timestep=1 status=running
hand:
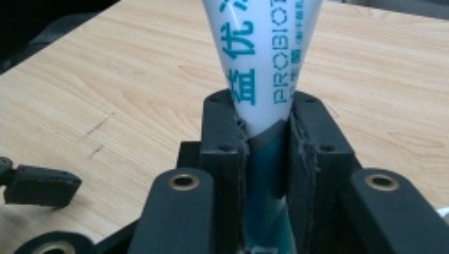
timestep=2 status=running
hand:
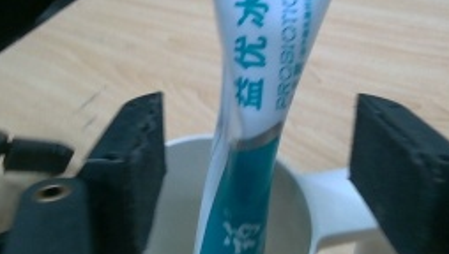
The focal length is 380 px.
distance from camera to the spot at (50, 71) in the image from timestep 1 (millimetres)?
The image puts the spot at (50, 71) in the image from timestep 1 at a depth of 376 mm.
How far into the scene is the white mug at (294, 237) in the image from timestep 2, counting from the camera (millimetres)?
The image puts the white mug at (294, 237) in the image from timestep 2 at a depth of 136 mm.
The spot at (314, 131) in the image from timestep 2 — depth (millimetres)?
The spot at (314, 131) in the image from timestep 2 appears at a camera distance of 271 mm.
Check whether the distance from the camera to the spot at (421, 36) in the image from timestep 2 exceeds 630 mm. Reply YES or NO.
NO
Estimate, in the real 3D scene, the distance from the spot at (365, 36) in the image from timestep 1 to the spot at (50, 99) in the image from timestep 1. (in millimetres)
distance from the spot at (365, 36) in the image from timestep 1 to the spot at (50, 99) in the image from timestep 1 is roughly 306 mm
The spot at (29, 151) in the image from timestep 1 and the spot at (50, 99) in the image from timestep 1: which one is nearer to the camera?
Looking at the spot at (29, 151) in the image from timestep 1 and the spot at (50, 99) in the image from timestep 1, the camera sits closer to the spot at (29, 151) in the image from timestep 1.
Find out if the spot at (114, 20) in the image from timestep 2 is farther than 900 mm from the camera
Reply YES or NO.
NO
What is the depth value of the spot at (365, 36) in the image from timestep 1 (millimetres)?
The range from the camera to the spot at (365, 36) in the image from timestep 1 is 377 mm.
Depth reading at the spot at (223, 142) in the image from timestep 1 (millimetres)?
Relative to the camera, the spot at (223, 142) in the image from timestep 1 sits at a depth of 82 mm.
